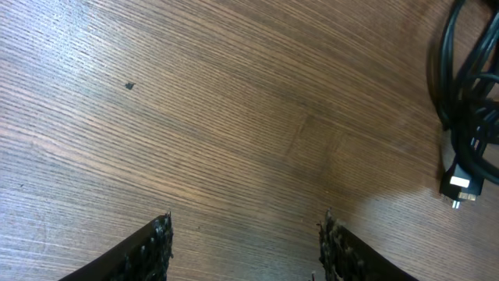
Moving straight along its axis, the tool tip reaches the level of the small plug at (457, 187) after 127 millimetres.
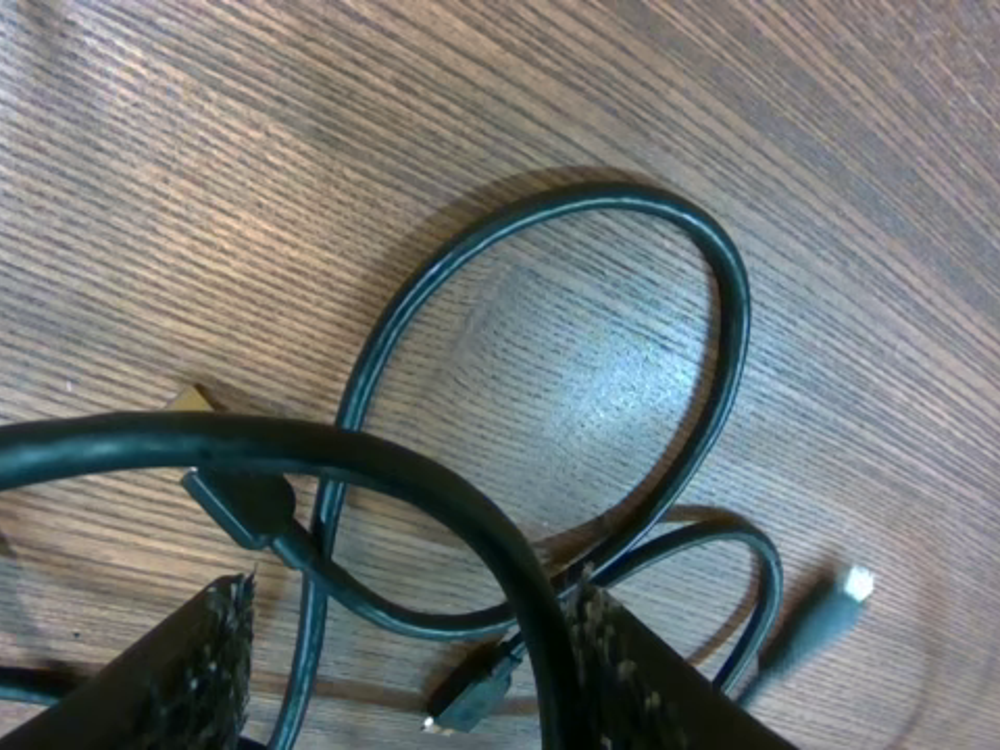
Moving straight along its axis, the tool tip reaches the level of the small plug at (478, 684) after 59 millimetres.
